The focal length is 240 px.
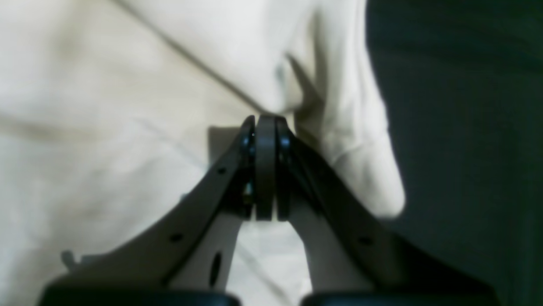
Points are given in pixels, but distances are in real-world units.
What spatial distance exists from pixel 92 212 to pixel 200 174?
0.057 m

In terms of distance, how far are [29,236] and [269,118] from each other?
133 mm

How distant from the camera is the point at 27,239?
0.384ft

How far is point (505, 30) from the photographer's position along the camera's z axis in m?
0.125

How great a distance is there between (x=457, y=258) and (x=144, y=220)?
0.190 m

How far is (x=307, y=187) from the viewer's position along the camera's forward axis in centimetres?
7.9

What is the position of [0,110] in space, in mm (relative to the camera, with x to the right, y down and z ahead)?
(-119, -18, 102)

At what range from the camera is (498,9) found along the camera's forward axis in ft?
0.404

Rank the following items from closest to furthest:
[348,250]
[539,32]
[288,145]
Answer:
[348,250] < [288,145] < [539,32]

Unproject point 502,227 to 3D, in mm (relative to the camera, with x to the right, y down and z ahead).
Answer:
(147, 47, 152)

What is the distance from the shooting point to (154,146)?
4.57 inches

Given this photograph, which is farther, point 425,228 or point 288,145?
point 425,228

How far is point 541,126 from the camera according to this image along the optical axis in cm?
13.8

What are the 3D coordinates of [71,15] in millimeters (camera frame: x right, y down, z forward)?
(-85, -59, 100)

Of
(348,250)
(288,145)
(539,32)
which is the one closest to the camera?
(348,250)

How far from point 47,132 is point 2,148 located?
21mm

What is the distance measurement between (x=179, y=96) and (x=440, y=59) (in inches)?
5.16

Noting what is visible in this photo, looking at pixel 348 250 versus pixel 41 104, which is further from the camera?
pixel 41 104

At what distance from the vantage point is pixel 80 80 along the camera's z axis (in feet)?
0.349

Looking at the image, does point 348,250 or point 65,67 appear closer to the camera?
point 348,250

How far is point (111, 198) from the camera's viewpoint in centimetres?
11.9

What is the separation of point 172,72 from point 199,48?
0.055 feet

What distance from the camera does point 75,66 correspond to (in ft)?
0.345
